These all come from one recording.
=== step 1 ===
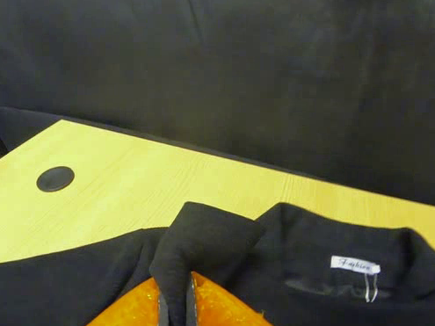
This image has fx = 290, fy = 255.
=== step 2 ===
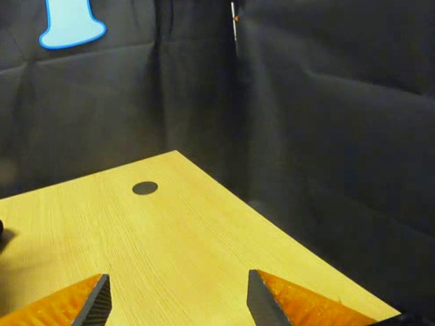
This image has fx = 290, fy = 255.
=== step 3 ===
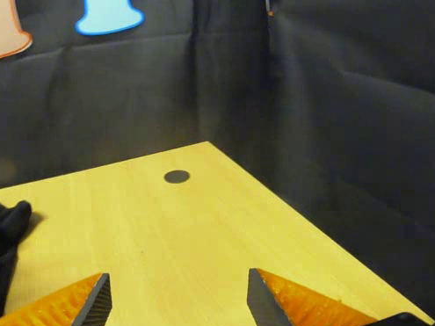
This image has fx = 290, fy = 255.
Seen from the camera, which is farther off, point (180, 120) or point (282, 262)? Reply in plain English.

Between point (282, 262) and point (180, 120), the one that lies farther from the camera is point (180, 120).

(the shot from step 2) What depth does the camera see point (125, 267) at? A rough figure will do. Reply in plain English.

From where the picture was taken, point (125, 267) is about 13 inches away.

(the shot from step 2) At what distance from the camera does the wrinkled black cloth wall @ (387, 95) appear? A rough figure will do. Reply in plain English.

The distance between the lens and the wrinkled black cloth wall @ (387, 95) is 23 inches.

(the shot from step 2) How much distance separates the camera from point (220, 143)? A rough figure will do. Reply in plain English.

From the look of it, point (220, 143) is 36 inches from the camera.

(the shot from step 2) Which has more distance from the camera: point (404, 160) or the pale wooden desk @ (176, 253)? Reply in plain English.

Of the pale wooden desk @ (176, 253) and point (404, 160), the more remote from the camera is point (404, 160).

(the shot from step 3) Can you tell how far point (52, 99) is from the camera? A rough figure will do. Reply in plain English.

The camera sees point (52, 99) at a depth of 23 inches.

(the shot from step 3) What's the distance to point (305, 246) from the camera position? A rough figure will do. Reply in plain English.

The depth at point (305, 246) is 14 inches.

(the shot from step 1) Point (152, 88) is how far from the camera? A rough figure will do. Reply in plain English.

From where the picture was taken, point (152, 88) is about 17 inches away.

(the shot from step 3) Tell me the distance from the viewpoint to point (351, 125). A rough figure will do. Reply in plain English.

Point (351, 125) sits 29 inches from the camera.

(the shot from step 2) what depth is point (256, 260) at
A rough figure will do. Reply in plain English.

In camera coordinates, point (256, 260) has a depth of 14 inches.

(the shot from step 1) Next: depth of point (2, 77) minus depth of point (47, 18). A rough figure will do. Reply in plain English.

The range offset of point (2, 77) beyond point (47, 18) is 5 inches.

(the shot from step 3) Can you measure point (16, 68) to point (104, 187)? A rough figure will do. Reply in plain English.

Point (16, 68) and point (104, 187) are 15 inches apart.

